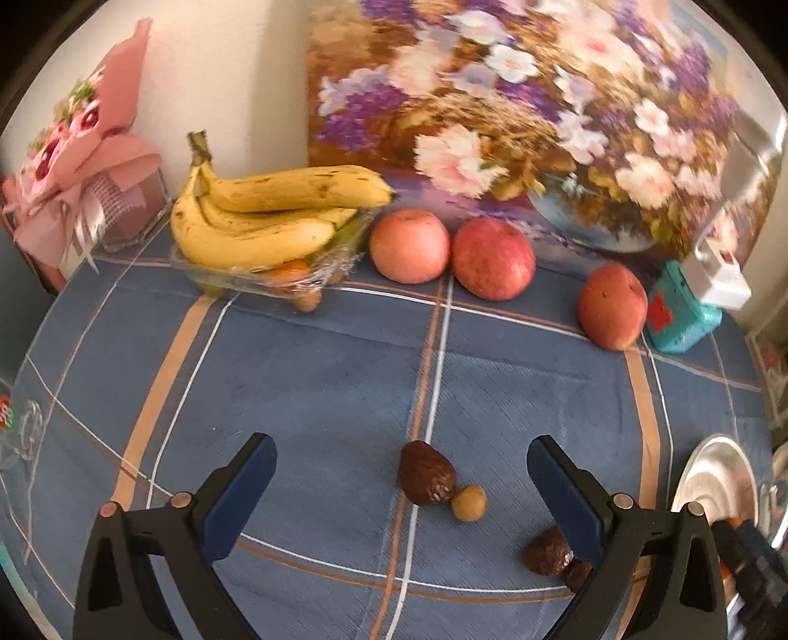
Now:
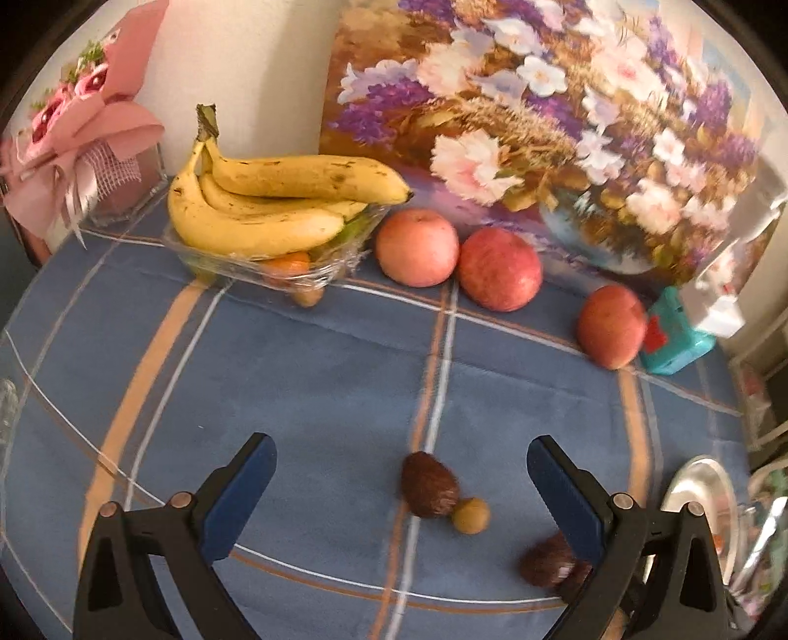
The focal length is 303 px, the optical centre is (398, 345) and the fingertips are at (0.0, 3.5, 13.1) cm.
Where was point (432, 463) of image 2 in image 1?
[426, 452]
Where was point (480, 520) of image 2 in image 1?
[478, 507]
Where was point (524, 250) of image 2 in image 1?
[514, 238]
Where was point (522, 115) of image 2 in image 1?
[497, 104]
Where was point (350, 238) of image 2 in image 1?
[340, 243]
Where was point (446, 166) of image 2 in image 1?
[430, 164]
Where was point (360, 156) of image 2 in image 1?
[347, 164]
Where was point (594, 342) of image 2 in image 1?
[595, 324]
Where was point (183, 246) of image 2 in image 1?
[189, 264]
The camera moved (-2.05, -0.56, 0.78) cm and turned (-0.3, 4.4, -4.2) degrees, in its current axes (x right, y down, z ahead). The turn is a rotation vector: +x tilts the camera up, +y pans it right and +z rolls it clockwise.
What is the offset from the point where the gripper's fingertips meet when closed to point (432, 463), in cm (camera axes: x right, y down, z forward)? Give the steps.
Match in image 1: (426, 452)
Lens distortion: small
With the camera's turn undone = (426, 452) rotated by (0.3, -4.4, 4.2) degrees = (395, 451)
Shift in x = 395 - 432 = -37 px
Pixels from centre = 395 - 398 = -3 px
Depth = (focal length * move right - pixels from centre * move ahead) / shift = (303 * (-2.05) - (-3) * 0.78) / (-37) = (-621.15 - (-2.34)) / (-37) = -618.81 / (-37) = 16.7 cm
Right of the camera: about 2.0 cm
Down from the camera: about 6.9 cm
Offset = (right, down, depth) - fingertips = (2.0, 6.9, 16.7) - (0.0, 3.5, 13.1) = (2.0, 3.4, 3.6) cm
Would the fingertips close on that exact spot? no
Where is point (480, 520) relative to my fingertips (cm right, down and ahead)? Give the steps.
Match in image 1: (478, 507)
Lens distortion: too large to triangulate
Depth: about 15.5 cm
Right of the camera: about 4.9 cm
Down from the camera: about 10.5 cm
Offset = (right, down, depth) - fingertips = (4.9, 10.5, 15.5) - (0.0, 3.5, 13.1) = (4.9, 7.0, 2.4) cm
Would the fingertips close on that exact spot? no
